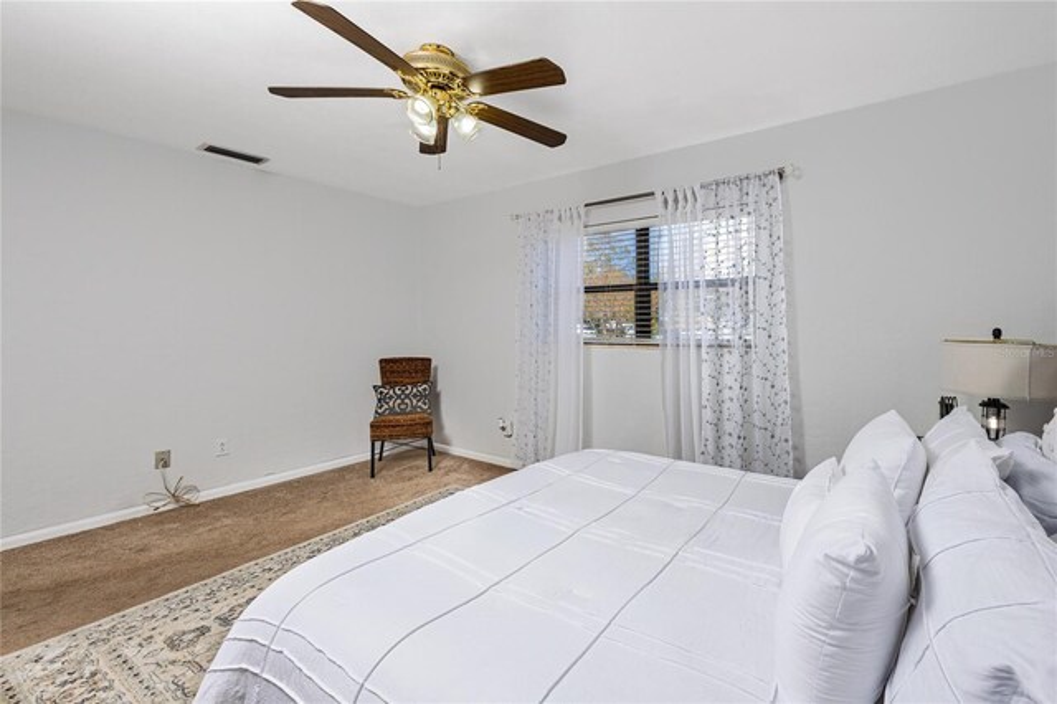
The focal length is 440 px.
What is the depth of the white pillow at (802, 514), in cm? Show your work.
Edge pixels: (836, 457), (780, 552)
Physical size ≈ 31.6 cm
Size in pixels = √((836 − 780)² + (552 − 457)²) = 110 px
Depth = focal length × physical size ÷ size in pixels = 440 × 31.6 ÷ 110 = 126.4 cm
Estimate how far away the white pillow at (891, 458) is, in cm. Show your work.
Edge pixels: (850, 440), (919, 496)
Physical size ≈ 25.6 cm
Size in pixels = √((919 − 850)² + (496 − 440)²) = 89 px
Depth = focal length × physical size ÷ size in pixels = 440 × 25.6 ÷ 89 = 126.6 cm
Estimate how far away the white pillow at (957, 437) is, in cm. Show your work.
Edge pixels: (926, 452), (1010, 452)
Physical size ≈ 27.6 cm
Size in pixels = 1010 − 926 = 84 px
Depth = focal length × physical size ÷ size in pixels = 440 × 27.6 ÷ 84 = 144.6 cm
